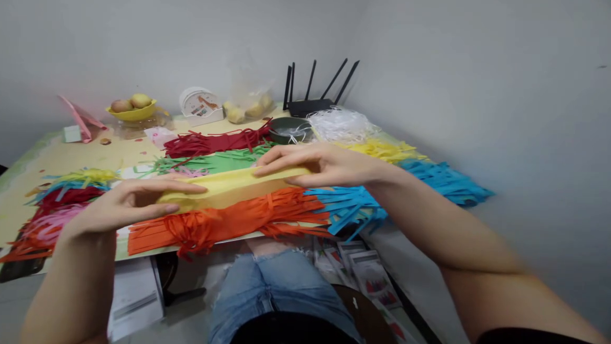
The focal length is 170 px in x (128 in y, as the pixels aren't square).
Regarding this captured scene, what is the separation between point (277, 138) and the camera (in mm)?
638

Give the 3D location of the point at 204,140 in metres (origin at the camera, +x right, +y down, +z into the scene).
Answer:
(-0.360, -0.164, 0.551)

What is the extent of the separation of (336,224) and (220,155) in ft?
1.433

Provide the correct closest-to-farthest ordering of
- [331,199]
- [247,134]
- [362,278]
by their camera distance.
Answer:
[331,199] < [247,134] < [362,278]

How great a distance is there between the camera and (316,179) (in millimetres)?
194

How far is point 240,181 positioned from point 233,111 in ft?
1.975

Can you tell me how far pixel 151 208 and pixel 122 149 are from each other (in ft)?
2.181

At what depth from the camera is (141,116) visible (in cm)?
46.7

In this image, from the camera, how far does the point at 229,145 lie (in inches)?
22.74

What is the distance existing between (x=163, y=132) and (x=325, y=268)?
4.277ft

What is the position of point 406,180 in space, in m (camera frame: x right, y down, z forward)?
(0.100, 0.014, 0.233)

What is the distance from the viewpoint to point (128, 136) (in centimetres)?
51.0

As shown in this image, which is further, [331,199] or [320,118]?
[320,118]

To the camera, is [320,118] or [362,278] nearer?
[320,118]

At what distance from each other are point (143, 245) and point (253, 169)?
0.366 metres

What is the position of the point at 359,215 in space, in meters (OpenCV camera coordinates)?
(0.123, 0.143, 0.488)

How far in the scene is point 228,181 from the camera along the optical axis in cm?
18.9

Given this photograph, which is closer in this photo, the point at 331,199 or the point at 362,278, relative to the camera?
the point at 331,199

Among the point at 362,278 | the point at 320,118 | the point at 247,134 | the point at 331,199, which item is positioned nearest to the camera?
the point at 331,199

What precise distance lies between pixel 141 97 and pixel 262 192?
74.4 cm

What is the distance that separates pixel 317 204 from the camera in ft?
1.536

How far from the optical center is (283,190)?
468 millimetres

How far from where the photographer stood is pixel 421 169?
2.025ft
